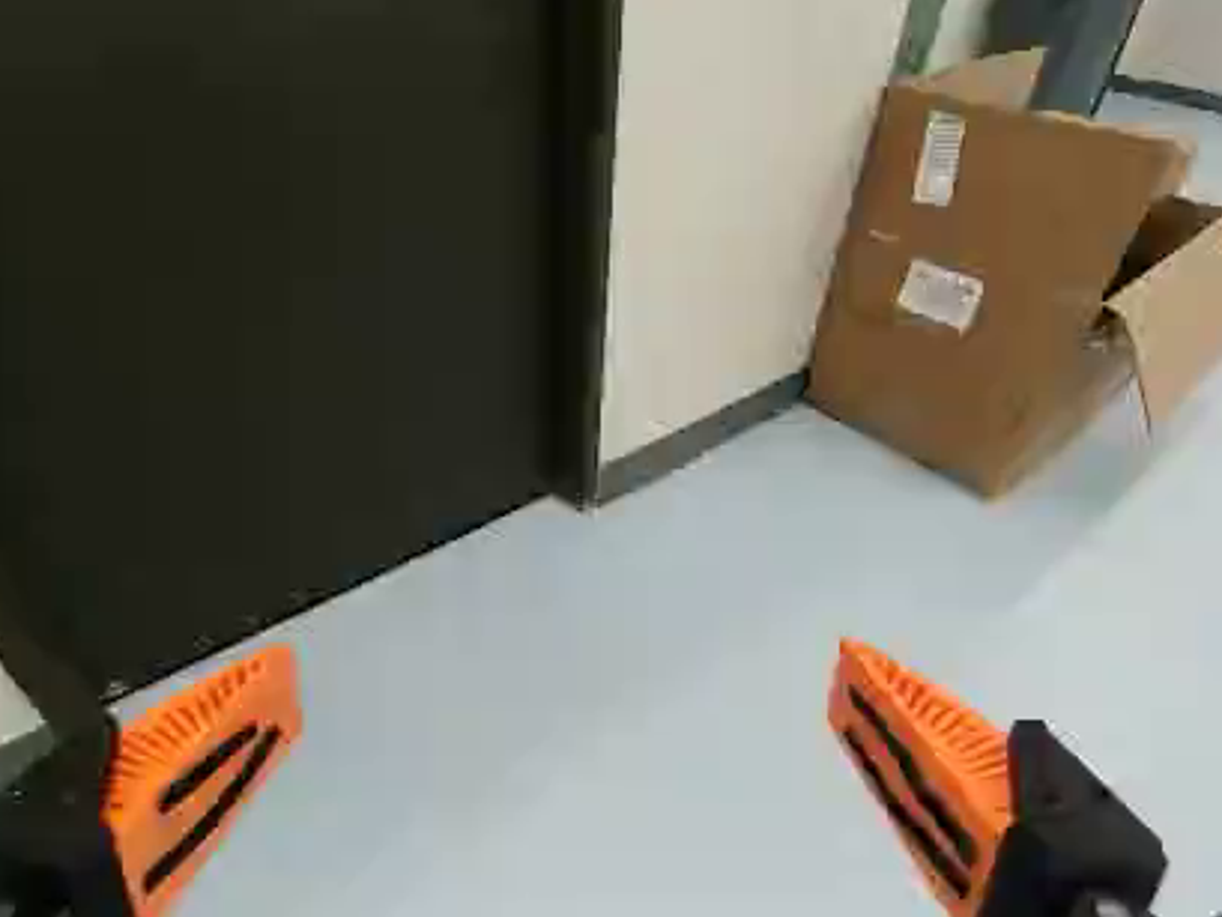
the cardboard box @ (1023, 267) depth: 4ft
